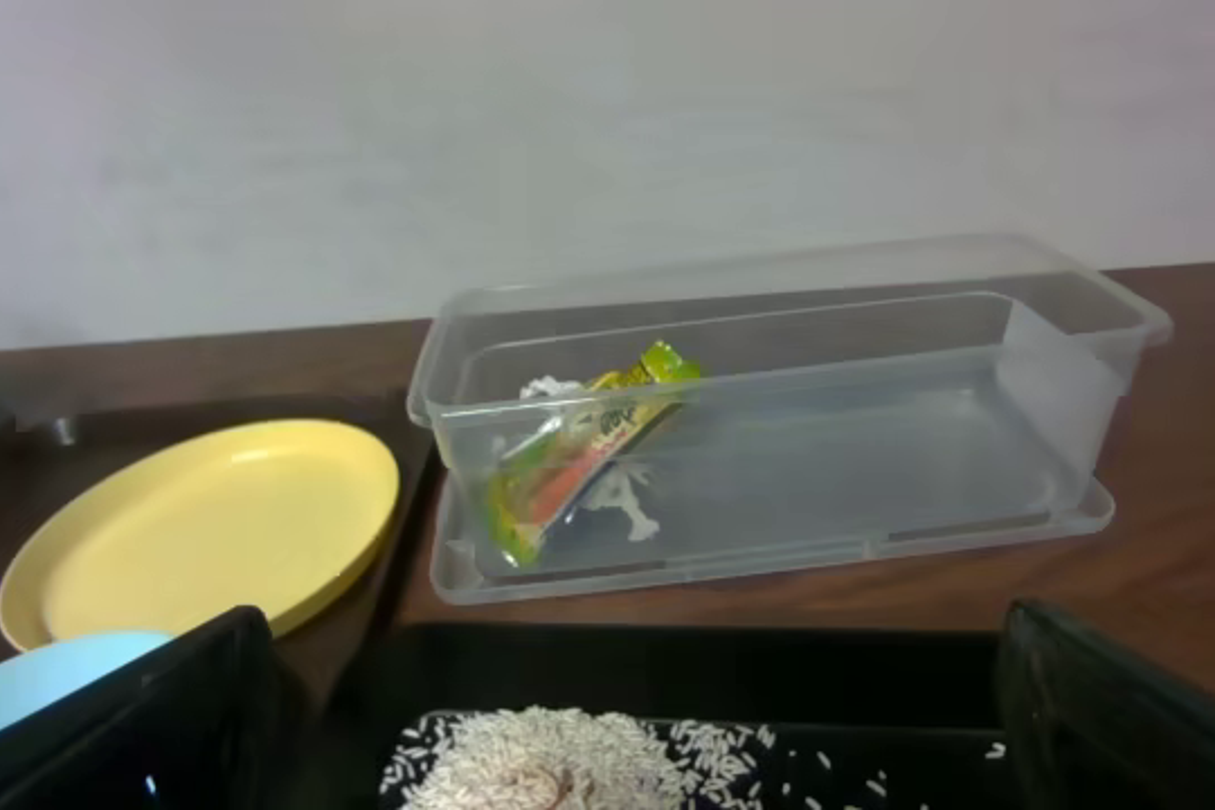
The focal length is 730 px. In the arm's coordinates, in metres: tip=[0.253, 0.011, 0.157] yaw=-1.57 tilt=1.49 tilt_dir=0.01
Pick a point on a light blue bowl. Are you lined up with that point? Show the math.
Light blue bowl: at (5, 694)
Where the gripper would land if lowered vertically: below the image
Error right in the image: about -0.231 m
Error up in the image: about 0.106 m
Image right, in the arm's axes = (cos(yaw), sin(yaw)) = (cos(-1.57), sin(-1.57)) = (0.001, -1.000)
Image up, in the arm's axes = (-sin(yaw), cos(yaw)) = (1.000, 0.001)
Move = error right * image right + error up * image up = -0.231 * (0.001, -1.000) + 0.106 * (1.000, 0.001) = (0.106, 0.231) m
Target = tip + move = (0.253, 0.011) + (0.106, 0.231) = (0.359, 0.242) m
Distance to move = sqrt(0.106^2 + 0.231^2) = 0.254 m
Lined up (within 0.02 m)? 0.254 >= 0.02, so no
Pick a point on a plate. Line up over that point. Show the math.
Plate: at (239, 518)
Where the gripper would land if lowered vertically: below the image
Error right in the image: about -0.228 m
Error up in the image: about 0.250 m
Image right, in the arm's axes = (cos(yaw), sin(yaw)) = (cos(-1.57), sin(-1.57)) = (0.001, -1.000)
Image up, in the arm's axes = (-sin(yaw), cos(yaw)) = (1.000, 0.001)
Move = error right * image right + error up * image up = -0.228 * (0.001, -1.000) + 0.250 * (1.000, 0.001) = (0.250, 0.228) m
Target = tip + move = (0.253, 0.011) + (0.250, 0.228) = (0.503, 0.239) m
Distance to move = sqrt(0.250^2 + 0.228^2) = 0.338 m
Lined up before the move (within 0.02 m)? 0.338 >= 0.02, so no
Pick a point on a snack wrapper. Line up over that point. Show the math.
Snack wrapper: at (550, 469)
Where the gripper would land if lowered vertically: below the image
Error right in the image: about -0.045 m
Error up in the image: about 0.211 m
Image right, in the arm's axes = (cos(yaw), sin(yaw)) = (cos(-1.57), sin(-1.57)) = (0.001, -1.000)
Image up, in the arm's axes = (-sin(yaw), cos(yaw)) = (1.000, 0.001)
Move = error right * image right + error up * image up = -0.045 * (0.001, -1.000) + 0.211 * (1.000, 0.001) = (0.211, 0.045) m
Target = tip + move = (0.253, 0.011) + (0.211, 0.045) = (0.464, 0.056) m
Distance to move = sqrt(0.211^2 + 0.045^2) = 0.216 m
Lined up before the move (within 0.02 m)? 0.216 >= 0.02, so no
